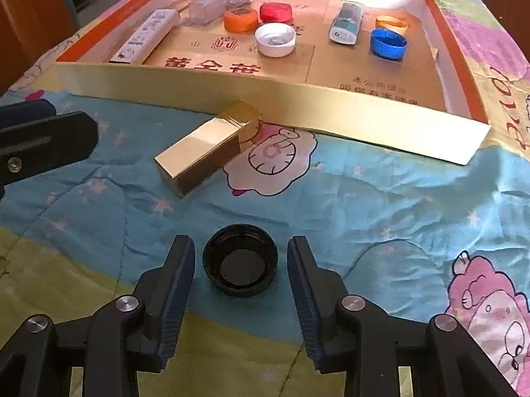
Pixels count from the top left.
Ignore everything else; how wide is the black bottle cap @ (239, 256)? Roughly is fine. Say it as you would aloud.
three centimetres

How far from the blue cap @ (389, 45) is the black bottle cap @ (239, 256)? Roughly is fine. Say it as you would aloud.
twenty centimetres

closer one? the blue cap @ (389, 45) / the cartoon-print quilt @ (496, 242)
the cartoon-print quilt

